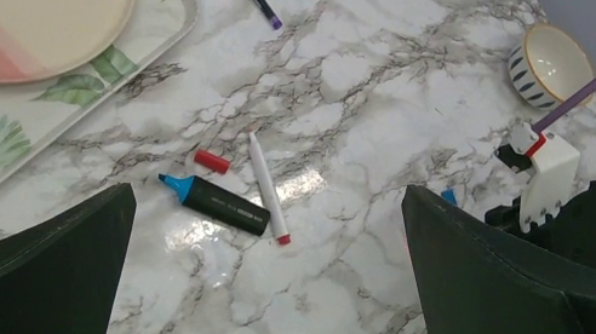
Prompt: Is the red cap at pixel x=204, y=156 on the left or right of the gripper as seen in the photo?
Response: left

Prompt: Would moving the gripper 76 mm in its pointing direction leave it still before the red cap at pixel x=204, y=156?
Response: yes

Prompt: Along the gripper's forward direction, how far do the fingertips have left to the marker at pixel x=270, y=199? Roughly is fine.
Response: 146 mm

